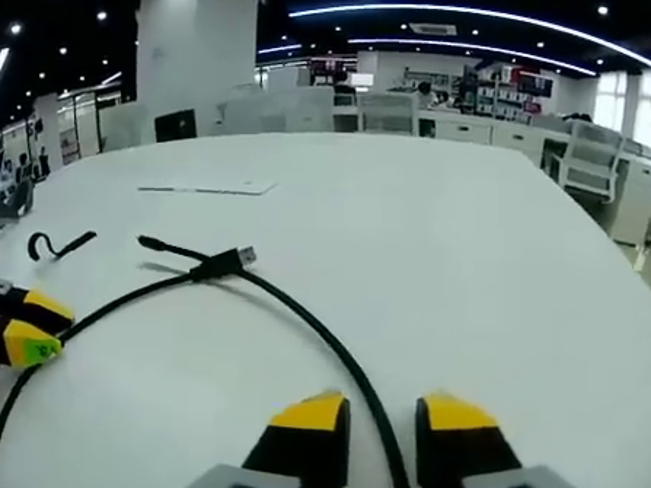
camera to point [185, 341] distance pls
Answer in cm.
16.7 cm
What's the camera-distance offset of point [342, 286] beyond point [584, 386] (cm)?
10.6 cm
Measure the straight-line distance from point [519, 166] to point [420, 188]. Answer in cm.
35.0 cm
